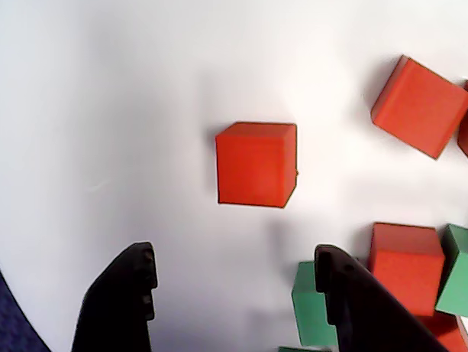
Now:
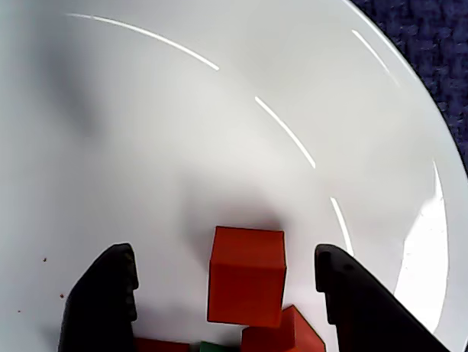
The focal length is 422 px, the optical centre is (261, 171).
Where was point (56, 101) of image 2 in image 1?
out of view
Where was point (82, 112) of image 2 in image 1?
out of view
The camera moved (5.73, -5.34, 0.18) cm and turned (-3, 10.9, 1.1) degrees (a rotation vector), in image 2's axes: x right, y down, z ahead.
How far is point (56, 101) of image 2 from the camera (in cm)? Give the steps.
In image 1: out of view, so can't triangulate
Depth ~ 12.3 cm
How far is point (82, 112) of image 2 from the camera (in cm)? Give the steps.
In image 1: out of view, so can't triangulate
Depth ~ 12.5 cm
